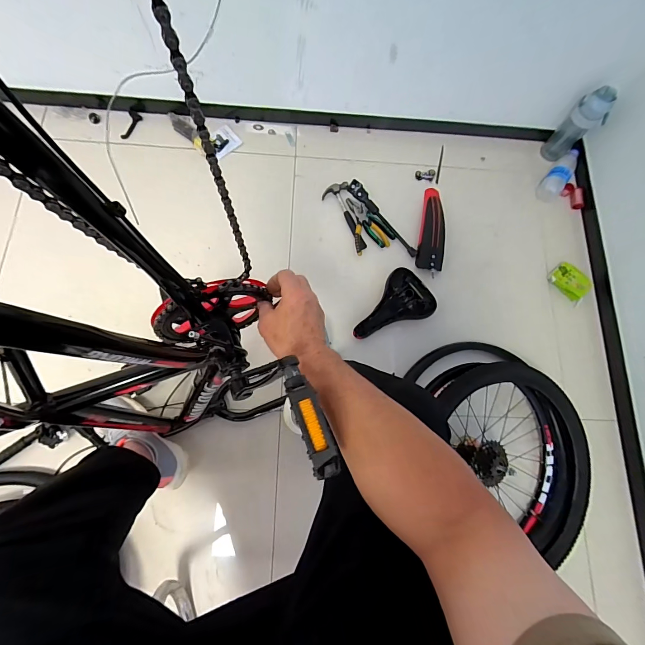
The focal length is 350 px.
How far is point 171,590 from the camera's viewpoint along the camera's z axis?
0.737 meters

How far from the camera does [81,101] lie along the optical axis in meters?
1.046

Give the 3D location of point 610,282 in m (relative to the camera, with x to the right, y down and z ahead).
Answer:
(0.813, -0.113, 0.975)

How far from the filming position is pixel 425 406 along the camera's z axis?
2.534 ft

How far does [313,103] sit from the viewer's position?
1020 mm

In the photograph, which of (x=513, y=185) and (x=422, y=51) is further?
(x=513, y=185)

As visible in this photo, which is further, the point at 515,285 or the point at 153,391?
the point at 515,285

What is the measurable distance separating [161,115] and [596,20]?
1.175 metres

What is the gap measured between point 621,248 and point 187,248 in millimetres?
1193

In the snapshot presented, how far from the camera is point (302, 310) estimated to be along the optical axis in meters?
0.420

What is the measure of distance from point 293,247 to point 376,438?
76.8cm

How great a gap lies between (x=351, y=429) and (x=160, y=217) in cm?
95.5

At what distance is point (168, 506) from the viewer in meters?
0.861

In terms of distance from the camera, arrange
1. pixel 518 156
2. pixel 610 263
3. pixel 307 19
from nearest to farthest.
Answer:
1. pixel 307 19
2. pixel 610 263
3. pixel 518 156

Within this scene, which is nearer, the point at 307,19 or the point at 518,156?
the point at 307,19

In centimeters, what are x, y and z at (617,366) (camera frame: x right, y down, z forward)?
(82.0, 12.1, 95.8)

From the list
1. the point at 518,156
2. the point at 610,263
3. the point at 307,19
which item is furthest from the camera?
the point at 518,156

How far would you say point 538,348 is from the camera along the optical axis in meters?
1.012

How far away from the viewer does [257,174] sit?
1.078 m

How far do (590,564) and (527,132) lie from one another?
1208mm

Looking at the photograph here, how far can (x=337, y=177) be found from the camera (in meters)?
1.057

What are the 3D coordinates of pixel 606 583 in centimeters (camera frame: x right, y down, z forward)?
(67.0, 61.7, 81.5)

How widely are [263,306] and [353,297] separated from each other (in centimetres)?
55.0
